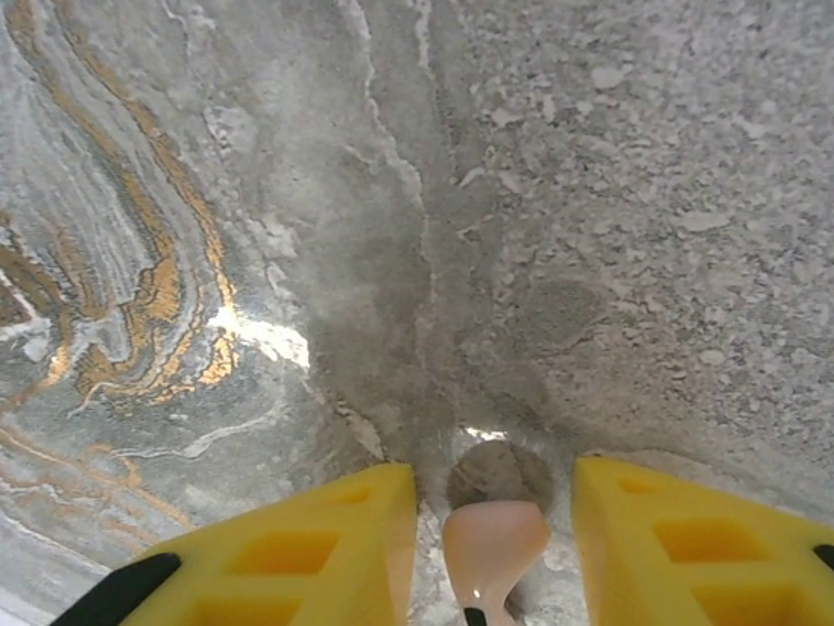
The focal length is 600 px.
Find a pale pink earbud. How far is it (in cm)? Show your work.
Position in the image: (494, 541)
Edge pixels: (445, 563), (533, 563)
Span in pixels = 533 - 445 = 88 px
Real span ≈ 1.4 cm
Distance from the camera = focal length · real span / span in pixels = 600 · 1.4 / 88 = 9.5 cm
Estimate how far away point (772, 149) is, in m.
0.075
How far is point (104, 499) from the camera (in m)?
0.098
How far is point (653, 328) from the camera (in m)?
0.084
